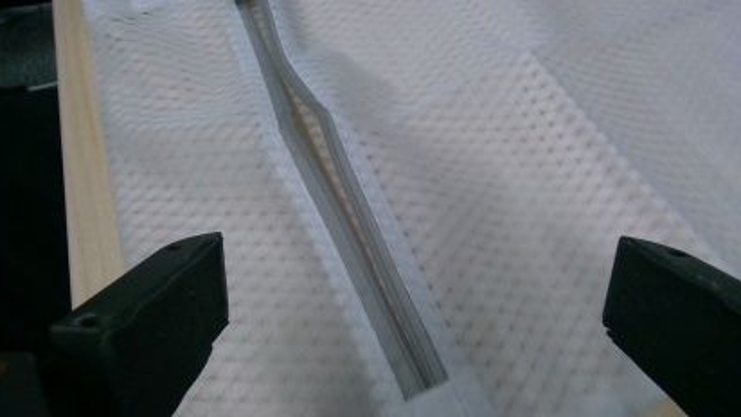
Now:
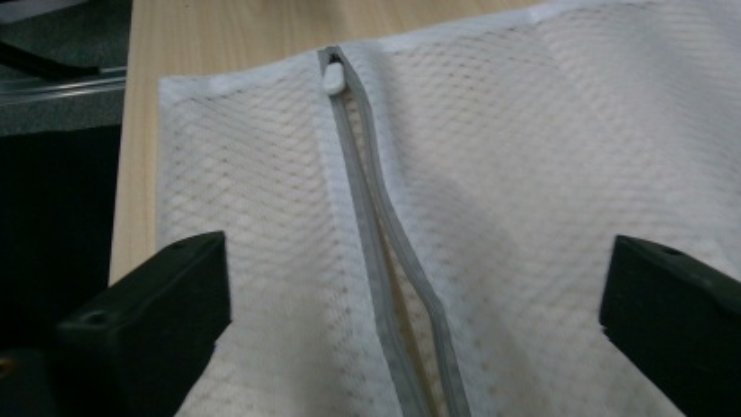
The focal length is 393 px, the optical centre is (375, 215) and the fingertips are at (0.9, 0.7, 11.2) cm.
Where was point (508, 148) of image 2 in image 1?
[386, 26]
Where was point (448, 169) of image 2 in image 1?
[339, 45]
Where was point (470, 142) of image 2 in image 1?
[355, 25]
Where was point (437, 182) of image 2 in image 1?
[331, 53]
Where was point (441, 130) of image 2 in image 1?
[332, 19]
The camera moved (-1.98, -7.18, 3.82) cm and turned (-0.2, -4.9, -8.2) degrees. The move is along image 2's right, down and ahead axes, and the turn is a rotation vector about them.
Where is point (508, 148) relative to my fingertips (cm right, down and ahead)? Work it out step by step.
Same point in image 1: (386, 26)
Lens distortion: small
Without the rotation = (386, 26) rotated by (0.2, 4.9, 8.2) degrees = (447, 29)
Parallax in y = 29 - 148 = -119 px
Pixels from centre = 29 - 215 = -186 px
Depth = (focal length × move down - pixels from centre × move ahead) / parallax = (393 × (-7.18) - (-186) × 3.82) / (-119) = (-2821.74 - (-710.52)) / (-119) = -2111.22 / (-119) = 17.7 cm
Right of the camera = (x - centre x) × depth / focal length = (508 - 375) × 17.7 / 393 = 6.0 cm
Down from the camera = (y - centre y) × depth / focal length = (148 - 215) × 17.7 / 393 = -3.0 cm
Offset = (right, down, depth) - fingertips = (6.0, -3.0, 17.7) - (0.9, 0.7, 11.2) = (5.1, -3.7, 6.5) cm
Between the fingers? no
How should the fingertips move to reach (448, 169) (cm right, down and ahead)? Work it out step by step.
Same point in image 1: (339, 45)
Lens distortion: small
Without the rotation = (339, 45) rotated by (0.2, 4.9, 8.2) degrees = (397, 43)
Parallax in y = 43 - 169 = -126 px
Pixels from centre = 43 - 215 = -172 px
Depth = (focal length × move down - pixels from centre × move ahead) / parallax = (393 × (-7.18) - (-172) × 3.82) / (-126) = (-2821.74 - (-657.04)) / (-126) = -2164.7 / (-126) = 17.2 cm
Right of the camera = (x - centre x) × depth / focal length = (448 - 375) × 17.2 / 393 = 3.2 cm
Down from the camera = (y - centre y) × depth / focal length = (169 - 215) × 17.2 / 393 = -2.0 cm
Offset = (right, down, depth) - fingertips = (3.2, -2.0, 17.2) - (0.9, 0.7, 11.2) = (2.3, -2.7, 6.0) cm
Between the fingers? no
